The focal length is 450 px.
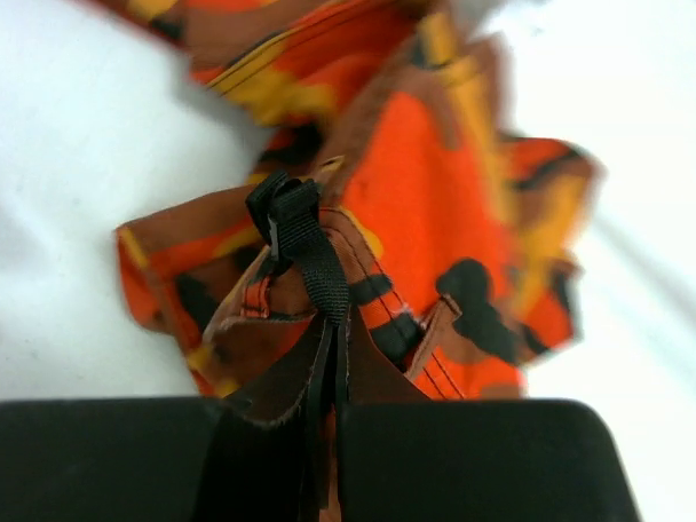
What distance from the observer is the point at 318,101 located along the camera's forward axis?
250 mm

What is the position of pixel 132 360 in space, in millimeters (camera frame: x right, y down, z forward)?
(-119, 54, 249)

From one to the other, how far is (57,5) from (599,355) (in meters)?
0.43

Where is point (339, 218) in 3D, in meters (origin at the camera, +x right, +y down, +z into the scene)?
(-0.003, -0.015, 0.159)

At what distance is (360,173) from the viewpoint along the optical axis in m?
0.17

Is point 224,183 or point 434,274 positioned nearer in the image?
point 434,274

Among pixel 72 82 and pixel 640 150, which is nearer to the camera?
pixel 72 82

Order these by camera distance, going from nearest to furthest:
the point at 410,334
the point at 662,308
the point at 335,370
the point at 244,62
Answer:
the point at 335,370, the point at 410,334, the point at 244,62, the point at 662,308

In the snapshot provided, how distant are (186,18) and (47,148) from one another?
10.5 centimetres

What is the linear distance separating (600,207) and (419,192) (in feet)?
0.79

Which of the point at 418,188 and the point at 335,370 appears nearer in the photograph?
the point at 335,370

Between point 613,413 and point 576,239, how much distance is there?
5.29 inches

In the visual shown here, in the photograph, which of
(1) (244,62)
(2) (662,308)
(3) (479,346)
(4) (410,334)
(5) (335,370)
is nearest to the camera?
(5) (335,370)

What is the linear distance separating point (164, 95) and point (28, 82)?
70mm

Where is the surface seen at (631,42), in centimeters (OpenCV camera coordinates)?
(25.0, -19.2, 38.9)

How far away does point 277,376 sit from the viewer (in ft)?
0.30

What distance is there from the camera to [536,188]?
0.879ft

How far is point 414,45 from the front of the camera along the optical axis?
0.20 m

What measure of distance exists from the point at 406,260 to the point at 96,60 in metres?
0.22

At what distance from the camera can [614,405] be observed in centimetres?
33.7

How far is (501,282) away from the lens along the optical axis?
20.6cm

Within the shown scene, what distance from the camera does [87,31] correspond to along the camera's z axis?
263mm

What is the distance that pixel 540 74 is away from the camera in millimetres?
354
